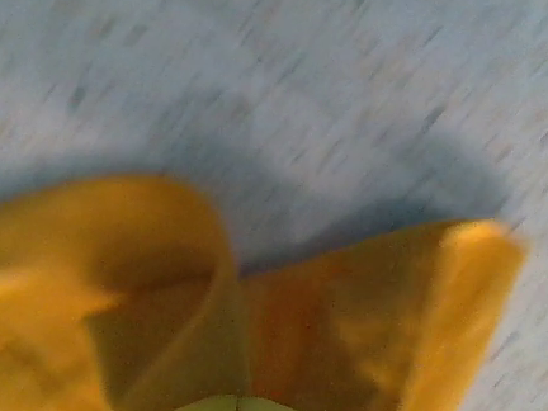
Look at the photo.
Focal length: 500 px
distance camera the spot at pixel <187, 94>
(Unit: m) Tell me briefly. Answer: About 0.130 metres from the camera.
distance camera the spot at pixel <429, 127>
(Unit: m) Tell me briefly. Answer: About 0.140 metres from the camera.
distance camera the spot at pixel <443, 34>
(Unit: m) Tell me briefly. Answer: About 0.137 metres from the camera.
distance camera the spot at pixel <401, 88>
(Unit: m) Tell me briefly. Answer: About 0.138 metres from the camera.
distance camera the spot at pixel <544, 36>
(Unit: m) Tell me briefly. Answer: About 0.141 metres from the camera.
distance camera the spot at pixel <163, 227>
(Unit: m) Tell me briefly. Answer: About 0.130 metres from the camera.
